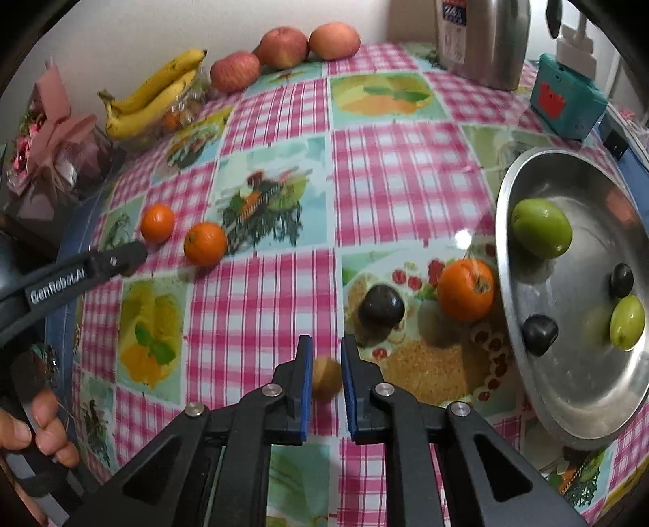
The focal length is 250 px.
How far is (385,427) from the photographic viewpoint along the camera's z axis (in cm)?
6.5

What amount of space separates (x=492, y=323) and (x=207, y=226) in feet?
0.695

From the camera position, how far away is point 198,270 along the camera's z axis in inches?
7.71

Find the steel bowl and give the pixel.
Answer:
(587, 365)

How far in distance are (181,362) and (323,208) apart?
17.0cm

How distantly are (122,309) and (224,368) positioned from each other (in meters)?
0.165

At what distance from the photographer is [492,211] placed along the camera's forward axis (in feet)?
0.492

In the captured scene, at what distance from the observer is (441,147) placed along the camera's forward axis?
0.574 ft

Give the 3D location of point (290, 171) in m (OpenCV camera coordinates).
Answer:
(-0.029, -0.094, 0.202)

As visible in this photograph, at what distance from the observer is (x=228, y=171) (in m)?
0.223

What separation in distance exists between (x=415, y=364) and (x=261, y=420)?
0.104m

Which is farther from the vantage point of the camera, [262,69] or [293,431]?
[262,69]

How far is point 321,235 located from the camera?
0.576 ft

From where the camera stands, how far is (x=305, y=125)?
216mm

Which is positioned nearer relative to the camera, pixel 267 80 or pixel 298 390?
pixel 298 390

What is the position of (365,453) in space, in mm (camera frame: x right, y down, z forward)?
(26, 108, 125)

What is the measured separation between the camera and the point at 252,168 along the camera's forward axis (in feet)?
0.704

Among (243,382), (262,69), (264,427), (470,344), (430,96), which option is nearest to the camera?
(264,427)

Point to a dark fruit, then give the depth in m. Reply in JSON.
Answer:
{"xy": [381, 305], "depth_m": 0.134}
